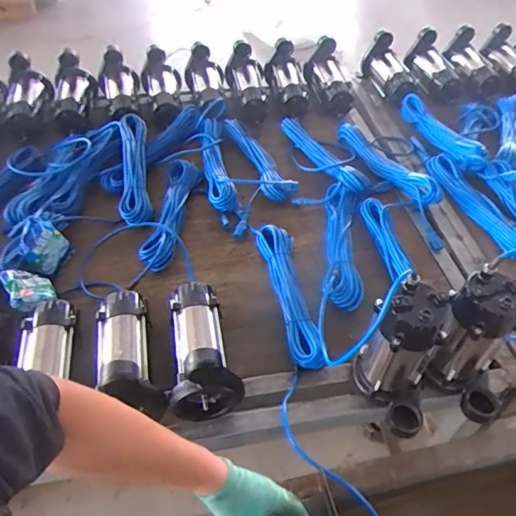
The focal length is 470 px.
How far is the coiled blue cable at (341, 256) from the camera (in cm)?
105.7
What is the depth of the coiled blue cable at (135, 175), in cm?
117.8
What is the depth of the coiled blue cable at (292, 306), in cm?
96.4
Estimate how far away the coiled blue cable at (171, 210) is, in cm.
110.2
